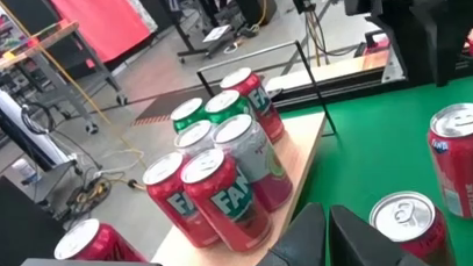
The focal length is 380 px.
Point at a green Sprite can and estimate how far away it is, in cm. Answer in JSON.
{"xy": [188, 114], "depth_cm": 55.3}
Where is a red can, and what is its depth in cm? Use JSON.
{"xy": [165, 187], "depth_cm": 43.4}
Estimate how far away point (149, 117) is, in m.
3.572
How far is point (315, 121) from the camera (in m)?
0.637
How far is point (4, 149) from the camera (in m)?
4.431
